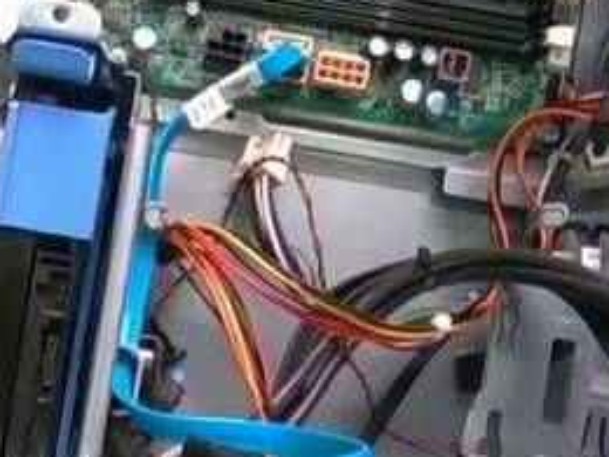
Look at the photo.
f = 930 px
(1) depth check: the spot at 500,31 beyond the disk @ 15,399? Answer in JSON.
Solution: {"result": true}
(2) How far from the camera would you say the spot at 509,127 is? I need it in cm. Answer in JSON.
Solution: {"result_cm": 35.1}
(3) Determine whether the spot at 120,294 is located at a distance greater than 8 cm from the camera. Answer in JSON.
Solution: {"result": true}
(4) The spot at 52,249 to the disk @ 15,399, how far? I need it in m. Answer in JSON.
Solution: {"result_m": 0.033}
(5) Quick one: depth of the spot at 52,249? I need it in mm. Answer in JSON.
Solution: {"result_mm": 192}
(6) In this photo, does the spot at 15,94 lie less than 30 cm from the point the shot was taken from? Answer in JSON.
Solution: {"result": true}
